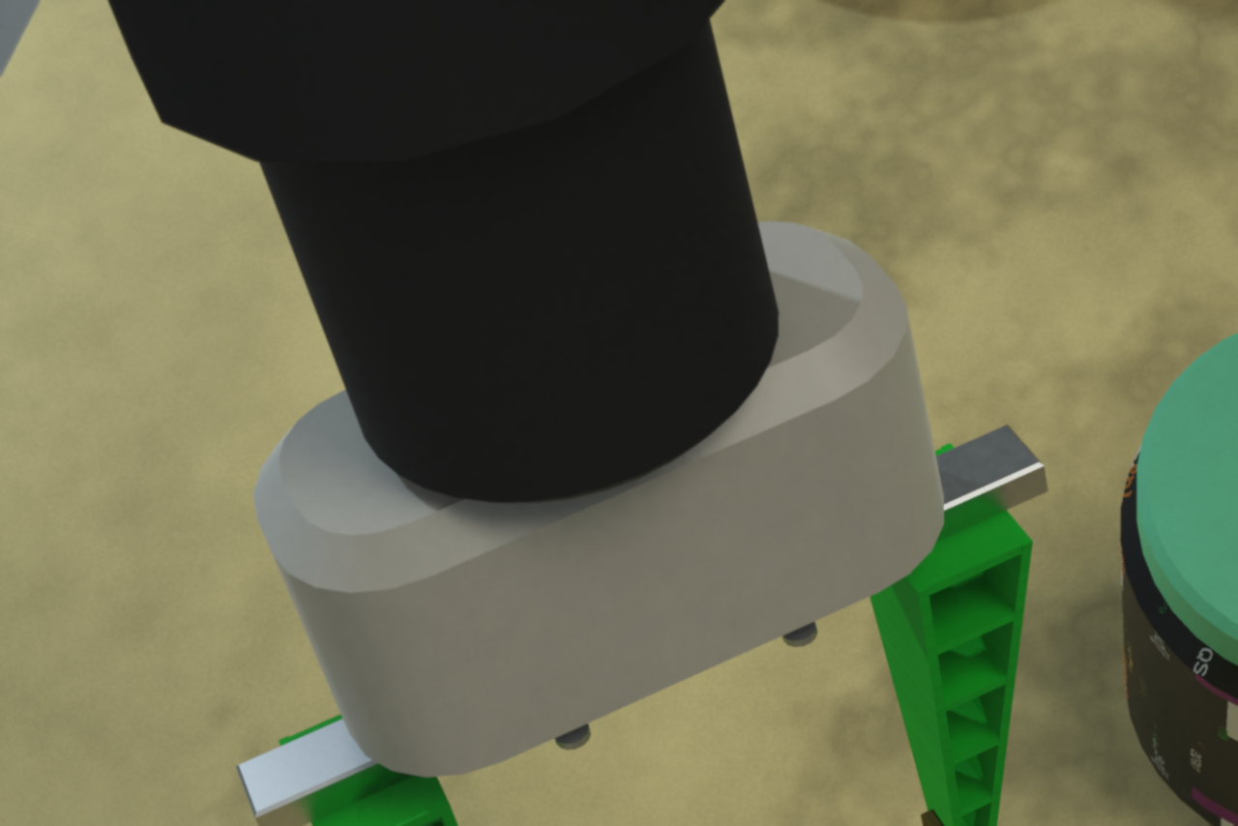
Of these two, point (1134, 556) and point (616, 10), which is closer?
point (616, 10)

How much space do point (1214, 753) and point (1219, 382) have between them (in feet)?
0.250

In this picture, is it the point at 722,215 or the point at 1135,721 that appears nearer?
the point at 722,215

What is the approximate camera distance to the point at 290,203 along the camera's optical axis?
0.957 ft

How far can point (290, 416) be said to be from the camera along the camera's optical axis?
2.105 feet

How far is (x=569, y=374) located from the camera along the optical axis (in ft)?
0.966

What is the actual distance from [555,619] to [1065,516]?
288 mm

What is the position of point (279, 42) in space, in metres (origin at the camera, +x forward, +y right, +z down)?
(0.257, -0.034, -0.037)

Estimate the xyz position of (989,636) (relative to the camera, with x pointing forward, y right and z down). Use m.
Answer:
(0.380, 0.055, 0.033)

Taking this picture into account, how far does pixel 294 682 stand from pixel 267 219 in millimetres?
135

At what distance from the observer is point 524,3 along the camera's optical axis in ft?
0.833

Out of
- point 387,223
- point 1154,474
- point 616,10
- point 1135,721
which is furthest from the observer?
point 1135,721

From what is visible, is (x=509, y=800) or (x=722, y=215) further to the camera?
(x=509, y=800)

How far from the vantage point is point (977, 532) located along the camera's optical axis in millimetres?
363

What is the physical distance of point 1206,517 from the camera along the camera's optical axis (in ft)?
1.558

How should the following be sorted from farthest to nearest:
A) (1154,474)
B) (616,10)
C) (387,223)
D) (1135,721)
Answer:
(1135,721), (1154,474), (387,223), (616,10)

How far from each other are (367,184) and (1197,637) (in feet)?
0.819

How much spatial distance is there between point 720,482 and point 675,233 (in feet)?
0.138

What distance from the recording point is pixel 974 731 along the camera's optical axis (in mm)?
389

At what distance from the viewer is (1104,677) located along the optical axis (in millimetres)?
568

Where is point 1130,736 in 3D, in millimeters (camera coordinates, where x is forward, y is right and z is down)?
(560, 112, 71)

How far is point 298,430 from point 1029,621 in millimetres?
284

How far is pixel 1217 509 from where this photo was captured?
47.5 cm
